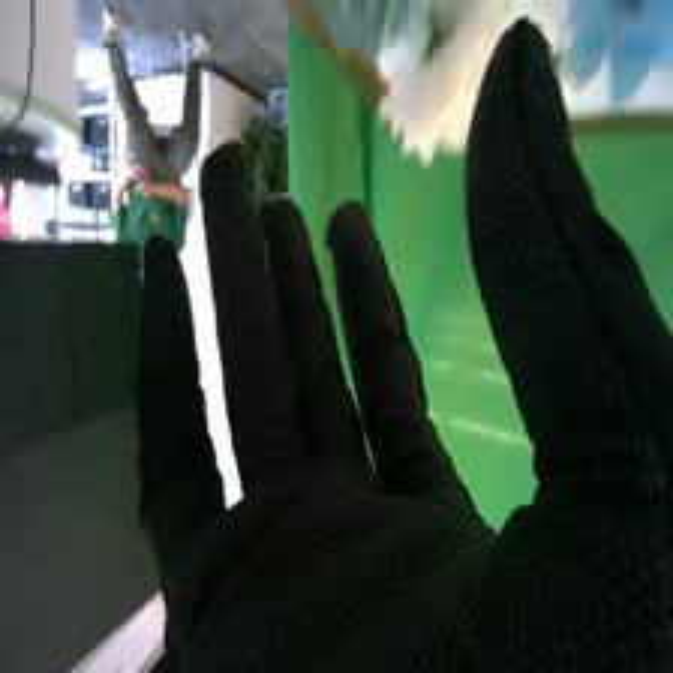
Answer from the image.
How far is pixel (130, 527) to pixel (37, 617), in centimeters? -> Approximately 11.1 centimeters
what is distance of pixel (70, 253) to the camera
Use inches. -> Approximately 17.7 inches
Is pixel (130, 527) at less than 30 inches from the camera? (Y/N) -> Y
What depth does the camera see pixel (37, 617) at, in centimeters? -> Approximately 39.7 centimeters
